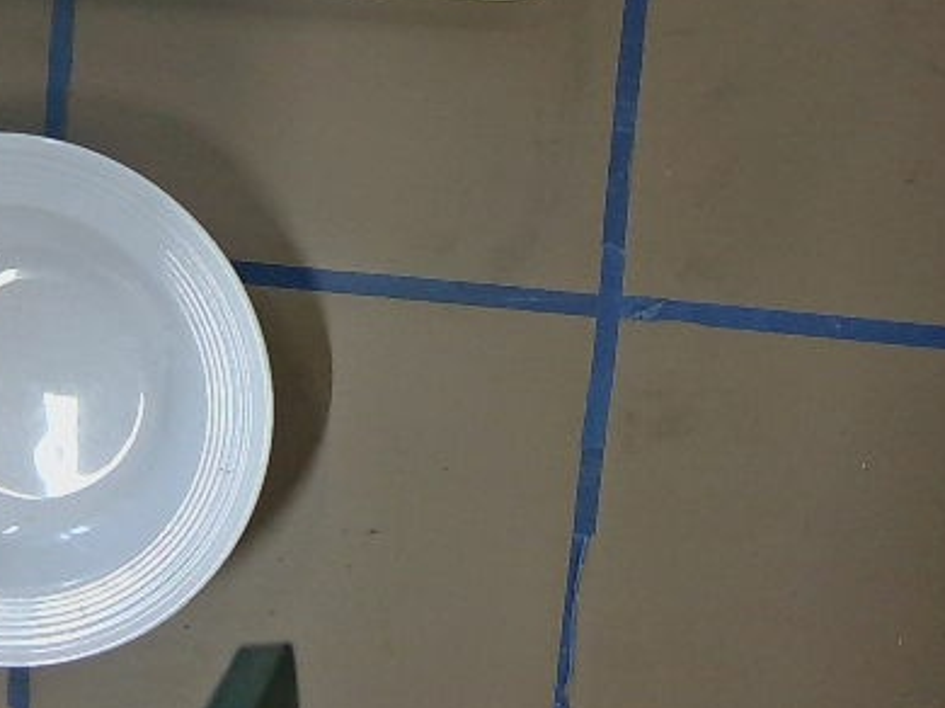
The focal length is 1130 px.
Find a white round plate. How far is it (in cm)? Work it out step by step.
Pixel: (20, 372)
Opposite edges: (20, 136), (20, 663)
Span in pixels = 663 − 136 = 527 px
Real span ≈ 22.1 cm
Distance = focal length × real span / span in pixels = 1130 × 22.1 / 527 = 47.4 cm
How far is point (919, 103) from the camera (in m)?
0.484
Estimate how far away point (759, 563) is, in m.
0.499
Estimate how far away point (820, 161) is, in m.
0.486
